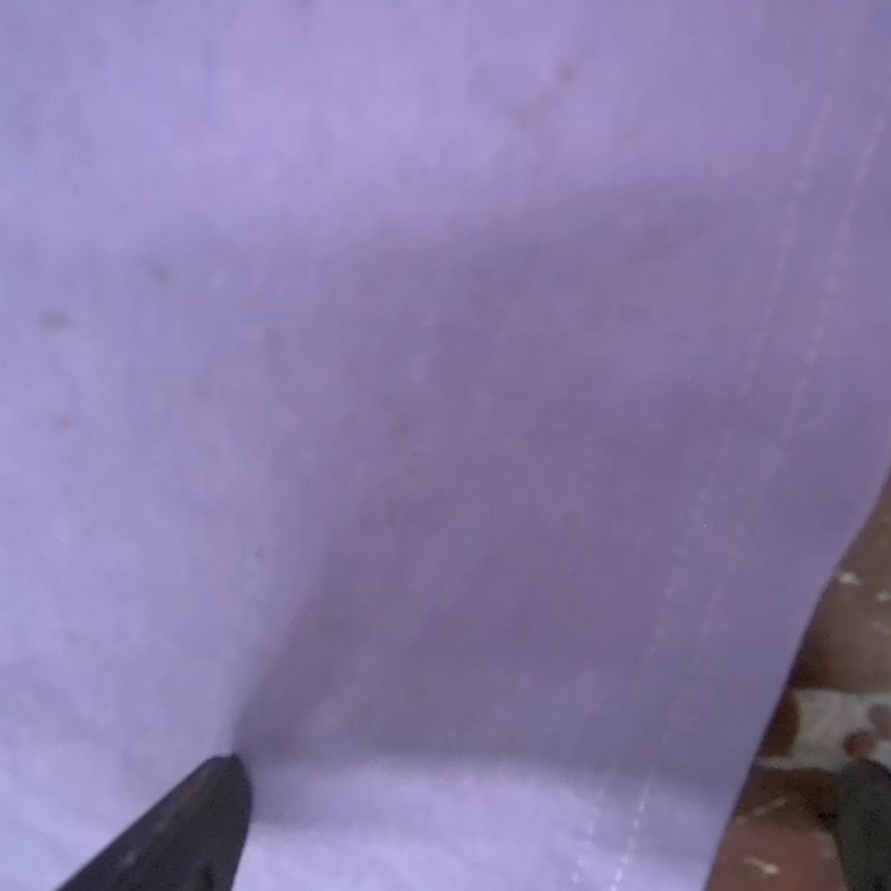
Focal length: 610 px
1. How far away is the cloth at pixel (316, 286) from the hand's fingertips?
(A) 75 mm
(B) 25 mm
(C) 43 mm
(A)
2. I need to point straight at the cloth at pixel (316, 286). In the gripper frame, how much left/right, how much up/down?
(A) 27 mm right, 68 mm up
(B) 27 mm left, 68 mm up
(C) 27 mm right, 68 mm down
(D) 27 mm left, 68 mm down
(B)
